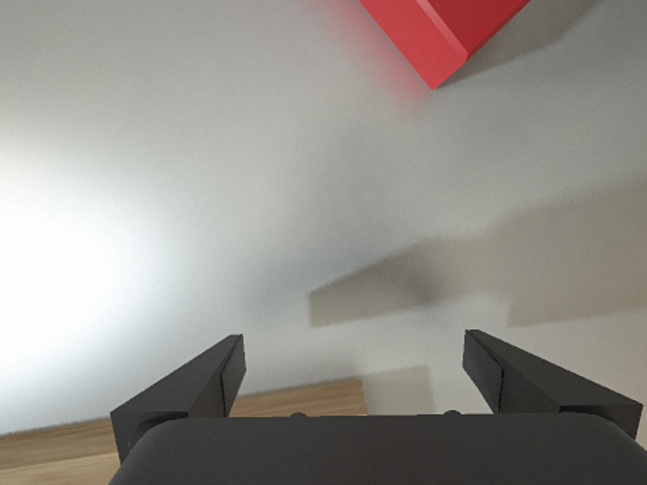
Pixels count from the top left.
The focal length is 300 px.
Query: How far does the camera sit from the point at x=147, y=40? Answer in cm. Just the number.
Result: 11.7
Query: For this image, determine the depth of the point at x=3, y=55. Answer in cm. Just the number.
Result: 11.9
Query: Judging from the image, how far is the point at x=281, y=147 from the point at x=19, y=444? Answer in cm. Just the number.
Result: 19.7
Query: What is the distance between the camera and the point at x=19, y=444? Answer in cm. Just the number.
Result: 15.0
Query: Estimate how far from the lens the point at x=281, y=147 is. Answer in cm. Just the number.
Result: 12.5
